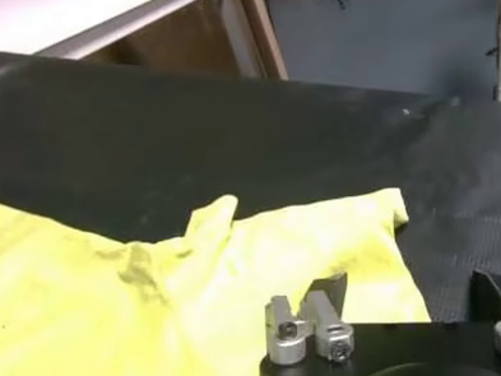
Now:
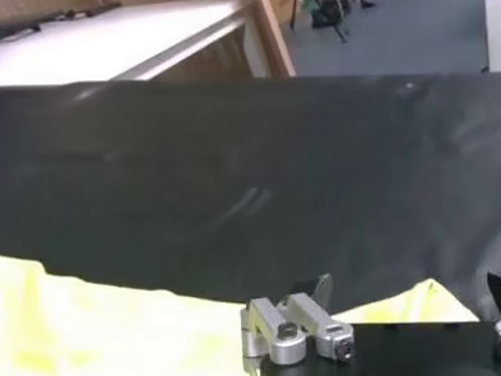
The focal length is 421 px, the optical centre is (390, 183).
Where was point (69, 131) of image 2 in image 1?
out of view
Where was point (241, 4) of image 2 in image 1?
out of view
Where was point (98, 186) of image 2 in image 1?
out of view
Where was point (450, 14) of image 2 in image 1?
out of view
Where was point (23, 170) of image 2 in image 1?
out of view
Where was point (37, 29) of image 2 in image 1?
out of view
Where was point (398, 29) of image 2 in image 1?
out of view
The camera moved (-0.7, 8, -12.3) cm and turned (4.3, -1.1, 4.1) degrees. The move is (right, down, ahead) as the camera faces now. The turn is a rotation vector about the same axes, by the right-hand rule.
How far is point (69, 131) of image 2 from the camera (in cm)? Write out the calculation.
Same point in image 1: out of view, so can't triangulate
Depth by eye ≈ 55.8 cm
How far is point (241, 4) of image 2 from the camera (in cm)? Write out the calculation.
Same point in image 1: out of view, so can't triangulate
Depth by eye ≈ 113.2 cm
